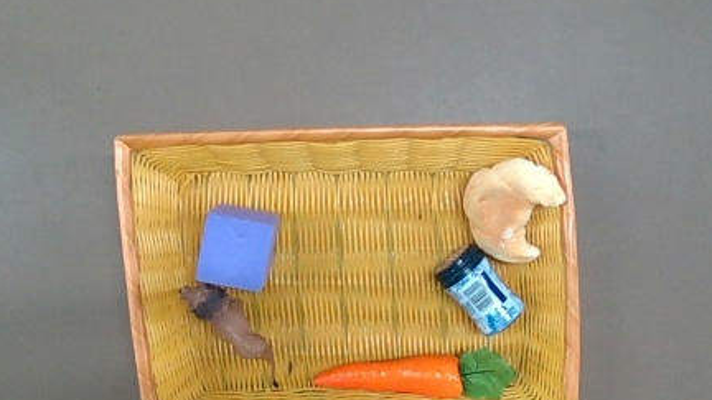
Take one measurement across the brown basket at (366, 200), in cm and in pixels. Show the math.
True size ≈ 39.7 cm
Opposite edges: (129, 295), (577, 282)
Size in pixels = √((577 - 129)² + (295 - 282)²) = 448 px
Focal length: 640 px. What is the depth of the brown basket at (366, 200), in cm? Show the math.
Depth = focal length × true size / size in pixels = 640 × 39.7 / 448 = 56.7 cm
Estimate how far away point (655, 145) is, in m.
0.610
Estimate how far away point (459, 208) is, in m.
0.613
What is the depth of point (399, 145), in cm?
56.1
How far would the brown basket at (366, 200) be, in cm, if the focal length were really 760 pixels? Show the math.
Depth = focal length × true size / size in pixels = 760 × 39.7 / 448 = 67.3 cm
